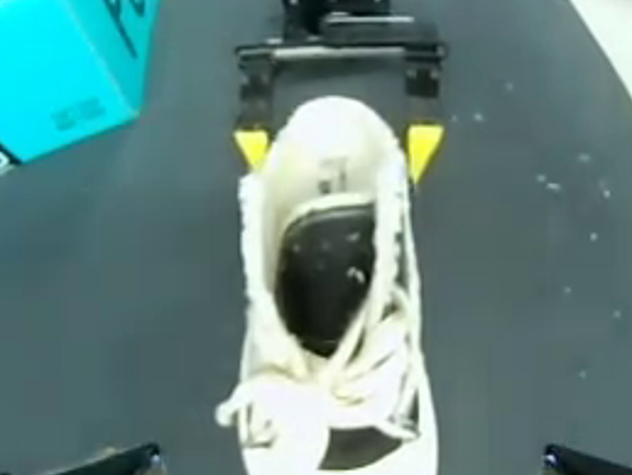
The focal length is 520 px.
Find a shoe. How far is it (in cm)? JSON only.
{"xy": [331, 402], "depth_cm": 20.4}
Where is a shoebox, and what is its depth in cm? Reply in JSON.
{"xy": [11, 55], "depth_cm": 29.8}
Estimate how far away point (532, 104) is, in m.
0.357
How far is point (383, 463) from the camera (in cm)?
21.1
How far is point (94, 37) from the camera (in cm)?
32.2
